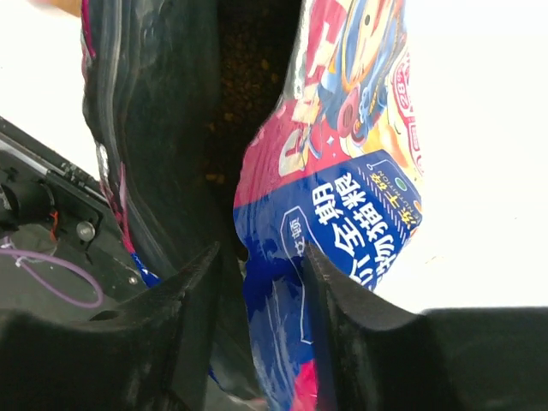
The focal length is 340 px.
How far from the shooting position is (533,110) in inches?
14.23

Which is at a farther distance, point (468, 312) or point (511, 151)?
point (511, 151)

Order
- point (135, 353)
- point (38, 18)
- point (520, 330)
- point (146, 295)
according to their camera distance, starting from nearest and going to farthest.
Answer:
1. point (520, 330)
2. point (135, 353)
3. point (146, 295)
4. point (38, 18)

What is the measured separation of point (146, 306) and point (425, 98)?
0.391m

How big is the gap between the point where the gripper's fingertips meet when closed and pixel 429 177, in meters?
0.312

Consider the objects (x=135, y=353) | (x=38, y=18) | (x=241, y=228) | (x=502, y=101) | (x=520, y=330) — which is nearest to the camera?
(x=520, y=330)

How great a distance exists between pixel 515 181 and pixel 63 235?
1.997 ft

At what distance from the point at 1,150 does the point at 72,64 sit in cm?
17.9

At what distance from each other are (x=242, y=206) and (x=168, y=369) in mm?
79

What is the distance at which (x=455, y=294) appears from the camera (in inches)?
16.07

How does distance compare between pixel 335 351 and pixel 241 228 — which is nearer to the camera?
pixel 335 351

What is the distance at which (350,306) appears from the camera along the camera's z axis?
3.16 inches

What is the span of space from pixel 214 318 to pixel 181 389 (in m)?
0.043

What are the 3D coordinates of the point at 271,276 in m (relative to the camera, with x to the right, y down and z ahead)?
(-0.002, 0.029, 0.141)

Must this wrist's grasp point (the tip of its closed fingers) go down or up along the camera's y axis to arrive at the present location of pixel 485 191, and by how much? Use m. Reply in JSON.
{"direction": "up", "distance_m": 0.038}

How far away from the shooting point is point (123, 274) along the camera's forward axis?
498mm

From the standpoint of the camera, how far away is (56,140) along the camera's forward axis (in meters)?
0.488

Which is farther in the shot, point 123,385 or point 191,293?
point 191,293

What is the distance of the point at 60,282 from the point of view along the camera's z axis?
0.523 meters

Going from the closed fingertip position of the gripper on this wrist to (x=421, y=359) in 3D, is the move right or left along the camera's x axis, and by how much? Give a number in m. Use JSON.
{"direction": "right", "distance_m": 0.022}

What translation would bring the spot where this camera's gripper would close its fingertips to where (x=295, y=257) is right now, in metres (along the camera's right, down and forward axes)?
(0.015, 0.002, -0.002)

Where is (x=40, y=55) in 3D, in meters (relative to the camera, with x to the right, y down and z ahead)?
(-0.335, -0.216, 0.472)

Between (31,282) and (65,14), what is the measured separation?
40.8cm

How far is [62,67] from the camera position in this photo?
46.8 cm

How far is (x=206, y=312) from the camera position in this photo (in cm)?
11.1

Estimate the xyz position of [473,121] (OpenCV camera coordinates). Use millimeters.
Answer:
(222, -97, 375)

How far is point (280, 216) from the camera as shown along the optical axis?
0.149 m
